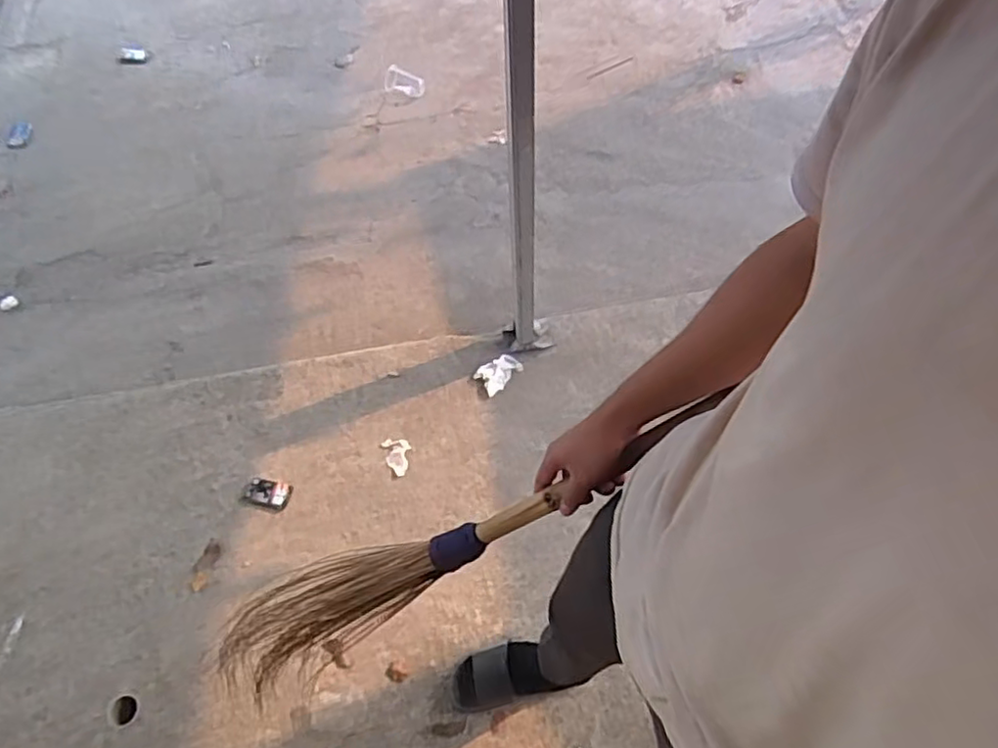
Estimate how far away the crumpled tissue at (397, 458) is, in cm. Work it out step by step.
Endpoints: (395, 439), (395, 478)
Real span ~ 9.1 cm
Span in the image = 478 - 439 = 39 px
Focal length ~ 660 px
Distance = focal length * real span / span in the image = 660 * 9.1 / 39 = 154.0 cm
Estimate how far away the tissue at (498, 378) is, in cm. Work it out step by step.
Endpoints: (482, 387), (517, 359)
Real span ~ 11.2 cm
Span in the image = sqrt((517 - 482)**2 + (387 - 359)**2) = 45 px
Distance = focal length * real span / span in the image = 660 * 11.2 / 45 = 164.3 cm
